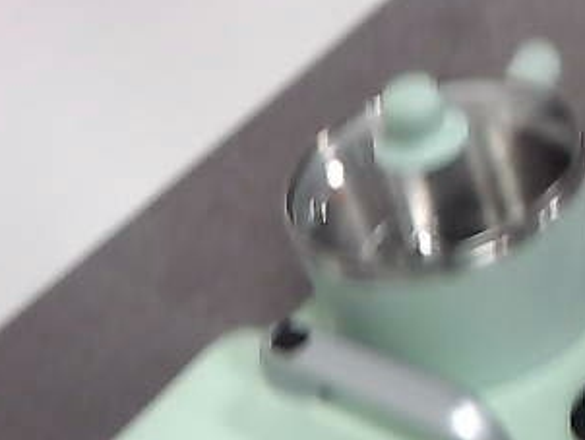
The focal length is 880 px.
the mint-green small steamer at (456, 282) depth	0.400m
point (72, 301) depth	0.753m
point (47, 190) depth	0.772m
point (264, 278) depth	0.685m
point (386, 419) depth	0.401m
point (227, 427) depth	0.440m
